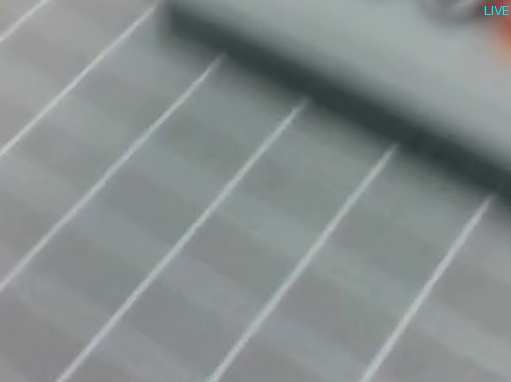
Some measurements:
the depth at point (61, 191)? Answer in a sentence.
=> That's 18.4 inches.
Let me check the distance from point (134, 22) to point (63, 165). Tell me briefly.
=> Looks like 3.6 inches.
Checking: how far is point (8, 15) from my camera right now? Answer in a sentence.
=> The depth is 20.9 inches.
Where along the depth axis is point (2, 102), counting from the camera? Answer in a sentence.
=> It's roughly 19.6 inches from the lens.
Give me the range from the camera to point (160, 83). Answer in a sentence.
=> It's 19.8 inches away.
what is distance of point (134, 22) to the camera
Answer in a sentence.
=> That's 20.8 inches.
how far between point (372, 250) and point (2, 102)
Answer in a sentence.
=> That's roughly 7.3 inches.
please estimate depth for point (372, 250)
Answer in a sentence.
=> It's 17.6 inches away.
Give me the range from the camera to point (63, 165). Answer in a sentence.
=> The camera is 18.7 inches from point (63, 165).
